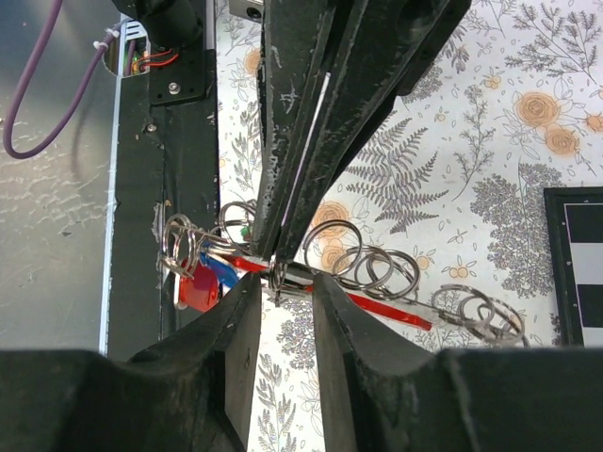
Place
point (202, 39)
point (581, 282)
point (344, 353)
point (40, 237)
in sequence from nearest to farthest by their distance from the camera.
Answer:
point (344, 353)
point (581, 282)
point (40, 237)
point (202, 39)

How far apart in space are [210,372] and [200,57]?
0.491 m

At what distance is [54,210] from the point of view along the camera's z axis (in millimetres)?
461

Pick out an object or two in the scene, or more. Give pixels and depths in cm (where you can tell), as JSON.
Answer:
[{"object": "keyring", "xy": [362, 266]}, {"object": "keys", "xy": [200, 283]}, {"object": "table", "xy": [469, 113], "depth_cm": 42.7}]

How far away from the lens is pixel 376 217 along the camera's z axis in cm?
40.8

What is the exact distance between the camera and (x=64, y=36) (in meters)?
0.542

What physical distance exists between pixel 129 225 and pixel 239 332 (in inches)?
15.43

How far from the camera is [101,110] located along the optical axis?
495 millimetres

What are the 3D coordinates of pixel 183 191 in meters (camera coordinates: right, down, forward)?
(-0.131, -0.038, 0.446)

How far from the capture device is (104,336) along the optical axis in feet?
1.340

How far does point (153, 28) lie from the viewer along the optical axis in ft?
1.520

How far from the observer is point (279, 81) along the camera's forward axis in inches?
4.24

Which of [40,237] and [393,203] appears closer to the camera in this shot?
[393,203]

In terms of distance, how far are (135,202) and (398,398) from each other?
0.451m

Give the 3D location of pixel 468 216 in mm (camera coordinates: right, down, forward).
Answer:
(160, -10, 396)

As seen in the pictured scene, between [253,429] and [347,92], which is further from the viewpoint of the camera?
[253,429]

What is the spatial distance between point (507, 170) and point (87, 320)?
0.452 meters

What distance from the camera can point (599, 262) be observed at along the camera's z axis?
13.75 inches
